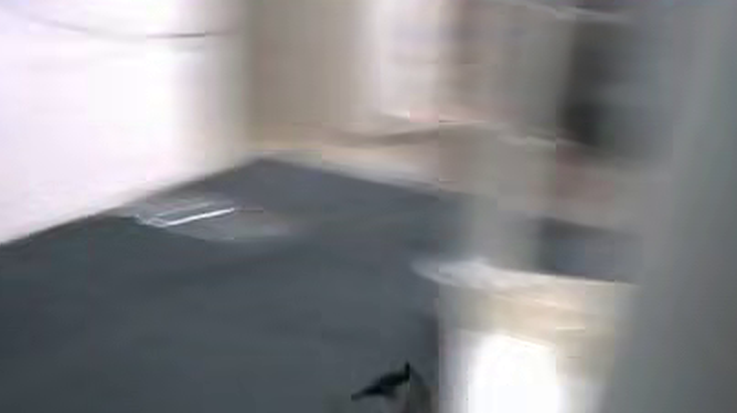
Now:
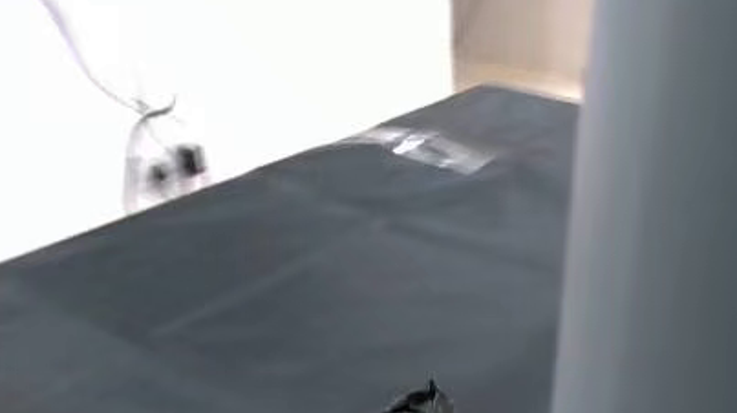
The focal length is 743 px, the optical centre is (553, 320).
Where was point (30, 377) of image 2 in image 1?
out of view
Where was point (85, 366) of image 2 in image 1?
out of view
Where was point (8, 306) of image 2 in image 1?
out of view
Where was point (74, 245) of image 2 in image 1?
out of view
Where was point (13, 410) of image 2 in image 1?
out of view
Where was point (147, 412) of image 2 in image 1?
out of view
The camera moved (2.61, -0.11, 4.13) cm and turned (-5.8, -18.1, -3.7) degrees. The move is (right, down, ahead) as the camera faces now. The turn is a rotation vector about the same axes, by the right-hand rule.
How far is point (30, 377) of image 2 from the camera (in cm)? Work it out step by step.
Same point in image 1: out of view, so can't triangulate
Estimated depth ≈ 34.2 cm
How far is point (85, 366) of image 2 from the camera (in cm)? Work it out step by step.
Same point in image 1: out of view, so can't triangulate
Estimated depth ≈ 35.2 cm
